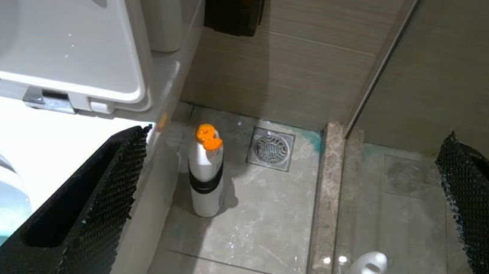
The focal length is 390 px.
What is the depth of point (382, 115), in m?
0.761
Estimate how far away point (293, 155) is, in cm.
88.7
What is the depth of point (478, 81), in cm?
66.2
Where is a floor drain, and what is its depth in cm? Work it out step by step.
Position in the image: (271, 148)
Endpoints: (249, 145), (291, 153)
Apparent size = √((291 − 249)² + (153 − 145)²) = 43 px
Real size ≈ 9.9 cm
Distance = focal length × real size / apparent size = 390 × 9.9 / 43 = 89.8 cm
